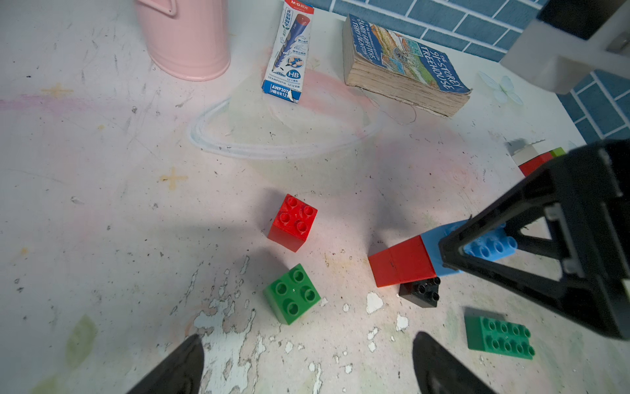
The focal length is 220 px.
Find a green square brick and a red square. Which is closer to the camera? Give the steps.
Green square brick: at (292, 294), depth ≈ 17.2 cm
Red square: at (292, 225), depth ≈ 19.2 cm
Comparison: 17.2 < 19.2
Answer: green square brick
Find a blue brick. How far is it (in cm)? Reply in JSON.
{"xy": [431, 12], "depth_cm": 45.4}
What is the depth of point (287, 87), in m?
0.280
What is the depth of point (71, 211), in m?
0.185
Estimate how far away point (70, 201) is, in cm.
18.8
